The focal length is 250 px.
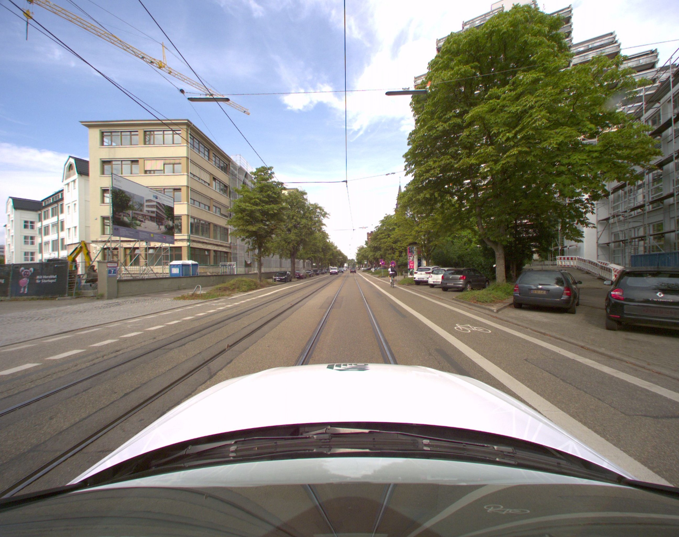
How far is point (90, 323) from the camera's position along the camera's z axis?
8166mm

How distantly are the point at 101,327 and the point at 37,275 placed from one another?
37.3 feet

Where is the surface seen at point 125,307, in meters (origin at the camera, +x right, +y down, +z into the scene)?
(-9.63, 1.77, 11.18)

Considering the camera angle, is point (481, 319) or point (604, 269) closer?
point (481, 319)

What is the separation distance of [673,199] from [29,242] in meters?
123

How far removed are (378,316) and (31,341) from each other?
8.80 meters

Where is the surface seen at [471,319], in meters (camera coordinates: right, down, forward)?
(3.73, 1.52, 7.47)

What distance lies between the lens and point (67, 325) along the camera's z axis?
793 cm

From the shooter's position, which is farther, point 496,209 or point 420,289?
point 420,289

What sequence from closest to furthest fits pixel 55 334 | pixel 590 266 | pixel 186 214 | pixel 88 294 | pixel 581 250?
1. pixel 55 334
2. pixel 88 294
3. pixel 590 266
4. pixel 581 250
5. pixel 186 214

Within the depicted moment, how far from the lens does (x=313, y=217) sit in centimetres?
3696

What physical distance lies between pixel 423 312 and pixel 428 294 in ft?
21.4

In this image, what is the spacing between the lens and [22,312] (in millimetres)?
9724

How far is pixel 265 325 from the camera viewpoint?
6.97 metres

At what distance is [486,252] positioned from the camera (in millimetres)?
21030

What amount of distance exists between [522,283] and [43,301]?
72.0 ft

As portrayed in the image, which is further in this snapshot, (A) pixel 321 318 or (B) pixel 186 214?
(B) pixel 186 214

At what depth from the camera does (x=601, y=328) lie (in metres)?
6.22

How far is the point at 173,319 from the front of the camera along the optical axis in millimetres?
8213

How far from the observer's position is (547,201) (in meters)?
14.5

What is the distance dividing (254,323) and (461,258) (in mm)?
25982

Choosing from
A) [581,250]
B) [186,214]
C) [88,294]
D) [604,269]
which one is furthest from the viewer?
[186,214]

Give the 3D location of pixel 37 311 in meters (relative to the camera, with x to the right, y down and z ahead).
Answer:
(-11.72, 1.70, 9.71)
